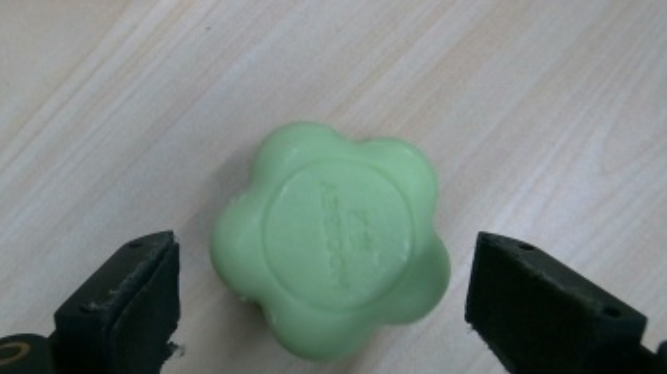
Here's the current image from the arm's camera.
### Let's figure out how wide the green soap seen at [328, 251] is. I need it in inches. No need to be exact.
I'd estimate 2 inches.

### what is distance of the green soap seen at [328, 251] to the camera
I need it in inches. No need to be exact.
I'd say 4 inches.

